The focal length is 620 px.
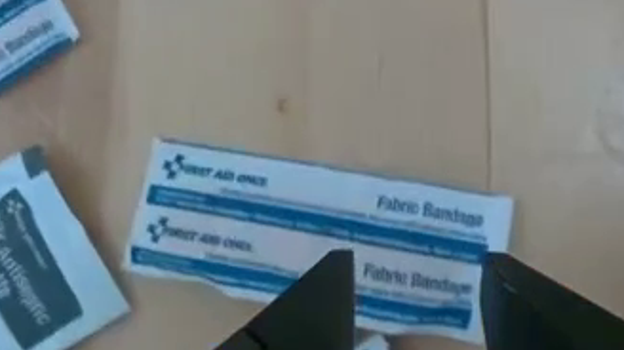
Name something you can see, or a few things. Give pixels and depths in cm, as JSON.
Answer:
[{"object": "white-and-blue strip packet", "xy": [305, 213], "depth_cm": 14.6}]

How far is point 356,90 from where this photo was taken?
146 mm

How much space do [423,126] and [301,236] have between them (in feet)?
0.125

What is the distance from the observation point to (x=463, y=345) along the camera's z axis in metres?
0.135

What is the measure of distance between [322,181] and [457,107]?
36mm

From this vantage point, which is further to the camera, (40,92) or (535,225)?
(40,92)

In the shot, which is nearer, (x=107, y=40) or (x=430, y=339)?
(x=430, y=339)

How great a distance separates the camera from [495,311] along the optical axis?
0.309ft

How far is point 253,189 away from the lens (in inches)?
5.87

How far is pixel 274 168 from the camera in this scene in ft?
0.487

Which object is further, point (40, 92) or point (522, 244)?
point (40, 92)

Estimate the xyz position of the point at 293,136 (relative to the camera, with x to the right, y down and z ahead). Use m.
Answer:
(-0.004, -0.009, 0.148)

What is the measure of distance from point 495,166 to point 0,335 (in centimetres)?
12.7

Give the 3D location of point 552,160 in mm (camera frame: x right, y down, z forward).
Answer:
(54, -3, 135)

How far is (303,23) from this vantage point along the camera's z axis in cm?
15.0

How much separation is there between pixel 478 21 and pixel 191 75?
0.071 meters

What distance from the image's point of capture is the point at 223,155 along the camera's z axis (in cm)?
15.2

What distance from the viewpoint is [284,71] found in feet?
0.493
